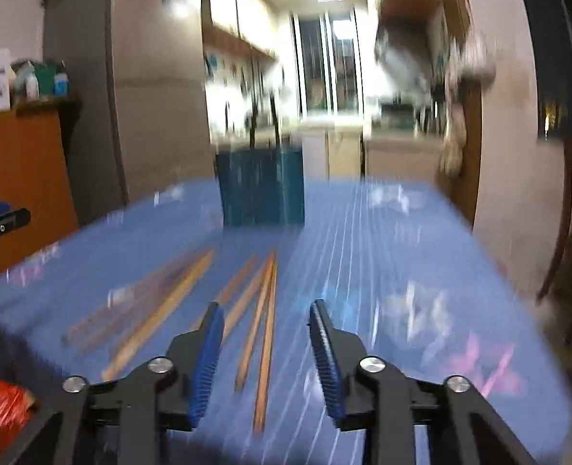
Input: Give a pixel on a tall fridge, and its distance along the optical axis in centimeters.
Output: (140, 85), 89.7cm
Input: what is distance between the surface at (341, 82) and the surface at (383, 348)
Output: 360.3cm
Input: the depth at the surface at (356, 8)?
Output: 271.4cm
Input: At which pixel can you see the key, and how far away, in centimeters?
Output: No key in this image
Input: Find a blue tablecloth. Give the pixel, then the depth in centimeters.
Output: (386, 249), 39.2cm
